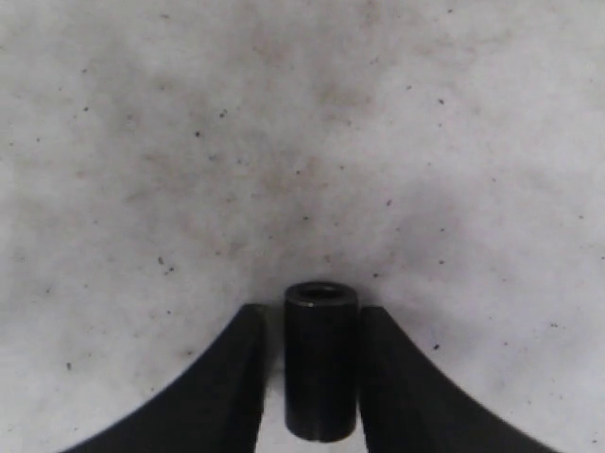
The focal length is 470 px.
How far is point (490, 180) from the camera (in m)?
0.12
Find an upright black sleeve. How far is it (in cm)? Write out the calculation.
Pixel: (320, 378)
Edge pixels: (285, 361), (356, 361)
Size in pixels = 356 - 285 = 71 px
Actual size ≈ 1.7 cm
Distance from the camera = focal length * actual size / size in pixels = 470 * 1.7 / 71 = 11.3 cm
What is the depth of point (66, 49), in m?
0.11
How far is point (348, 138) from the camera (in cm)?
11.3
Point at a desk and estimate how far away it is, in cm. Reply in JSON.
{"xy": [302, 113], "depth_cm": 11.1}
